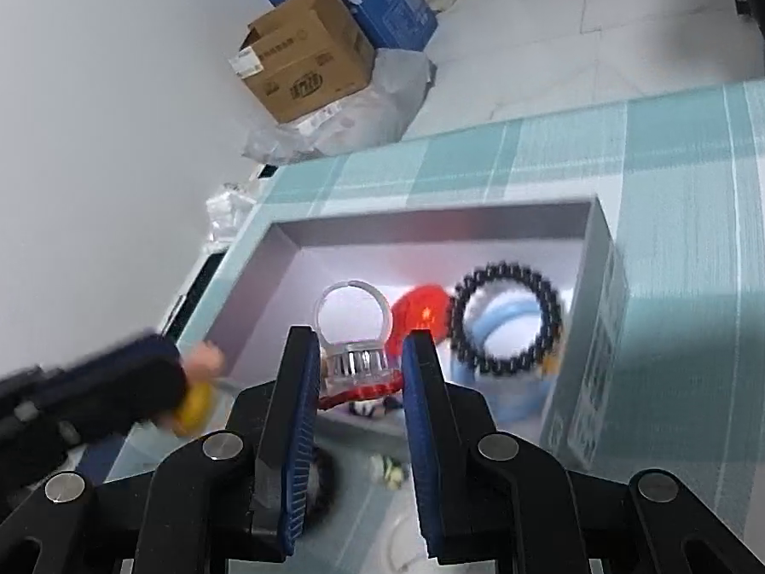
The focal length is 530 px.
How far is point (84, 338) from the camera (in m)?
0.959
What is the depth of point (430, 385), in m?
0.097
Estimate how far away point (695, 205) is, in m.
0.215
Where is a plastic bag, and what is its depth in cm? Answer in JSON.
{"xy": [364, 119], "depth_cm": 113.3}
